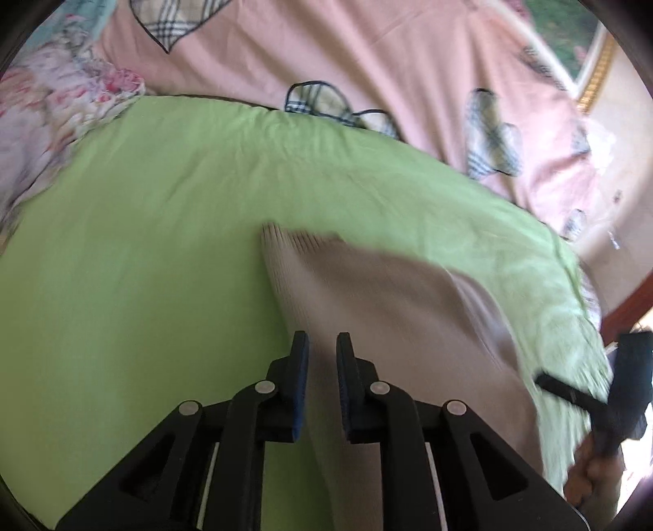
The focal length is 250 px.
Distance of the spot at pixel (189, 416) from the lens? Roughly is fine.
=> 6cm
Which is the more faraway one, the spot at pixel (145, 433) or the beige knitted garment at pixel (380, 302)? (Use skip if it's out of view.)
=> The beige knitted garment at pixel (380, 302)
What's nearer the camera in this picture, the spot at pixel (456, 199) or the spot at pixel (218, 301)?
=> The spot at pixel (218, 301)
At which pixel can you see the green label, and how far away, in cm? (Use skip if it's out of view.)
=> skip
Say the depth of the green sheet at pixel (143, 253). Roughly is fine. (Use skip if it's out of view.)
=> 17cm
